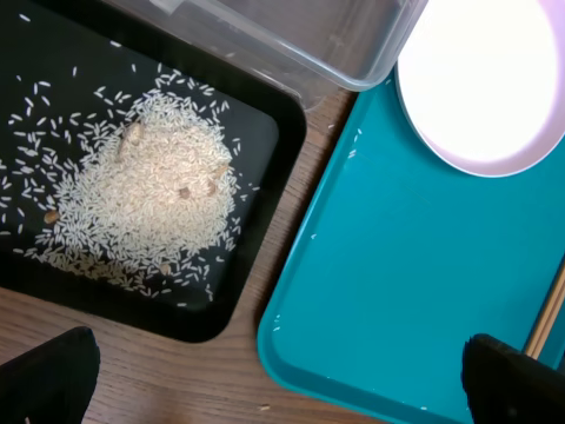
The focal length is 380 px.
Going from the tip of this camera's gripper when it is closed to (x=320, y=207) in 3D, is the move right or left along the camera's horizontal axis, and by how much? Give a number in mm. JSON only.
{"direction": "right", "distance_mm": 32}

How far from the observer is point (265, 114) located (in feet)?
0.987

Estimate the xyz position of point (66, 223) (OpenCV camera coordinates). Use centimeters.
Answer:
(-15.5, 0.8, 27.4)

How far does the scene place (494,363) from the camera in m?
0.082

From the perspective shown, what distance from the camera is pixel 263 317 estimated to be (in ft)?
0.996

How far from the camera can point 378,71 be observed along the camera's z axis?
0.702ft

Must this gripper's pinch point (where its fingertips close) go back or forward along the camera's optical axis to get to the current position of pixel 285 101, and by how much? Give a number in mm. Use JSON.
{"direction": "forward", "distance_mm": 180}

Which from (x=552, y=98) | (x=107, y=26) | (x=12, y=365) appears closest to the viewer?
(x=12, y=365)

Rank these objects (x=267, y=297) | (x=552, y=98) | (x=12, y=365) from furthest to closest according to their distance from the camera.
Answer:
(x=552, y=98) > (x=267, y=297) > (x=12, y=365)

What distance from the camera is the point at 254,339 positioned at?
12.52 inches

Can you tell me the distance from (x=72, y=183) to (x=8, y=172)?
0.041 meters

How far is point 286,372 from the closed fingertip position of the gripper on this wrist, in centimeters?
24.4

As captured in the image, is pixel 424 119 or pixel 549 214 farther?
pixel 549 214

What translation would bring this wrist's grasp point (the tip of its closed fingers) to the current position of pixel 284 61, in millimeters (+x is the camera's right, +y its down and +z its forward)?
(2, -122, 129)

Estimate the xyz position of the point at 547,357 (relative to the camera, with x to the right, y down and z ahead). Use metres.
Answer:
(0.268, 0.147, 0.381)

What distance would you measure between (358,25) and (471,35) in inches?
4.32

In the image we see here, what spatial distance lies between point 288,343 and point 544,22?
37.1 cm

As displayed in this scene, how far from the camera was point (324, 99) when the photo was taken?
0.306 metres

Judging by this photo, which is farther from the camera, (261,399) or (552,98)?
(552,98)

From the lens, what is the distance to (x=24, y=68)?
0.849ft

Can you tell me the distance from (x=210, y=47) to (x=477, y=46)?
0.241 meters

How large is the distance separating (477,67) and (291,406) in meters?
0.343

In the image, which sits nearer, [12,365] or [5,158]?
[12,365]

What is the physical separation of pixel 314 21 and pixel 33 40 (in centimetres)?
20.4

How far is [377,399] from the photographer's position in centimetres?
34.4

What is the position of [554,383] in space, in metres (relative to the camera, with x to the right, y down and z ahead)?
(0.049, 0.031, 0.067)

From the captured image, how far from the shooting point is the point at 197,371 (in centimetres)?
31.0
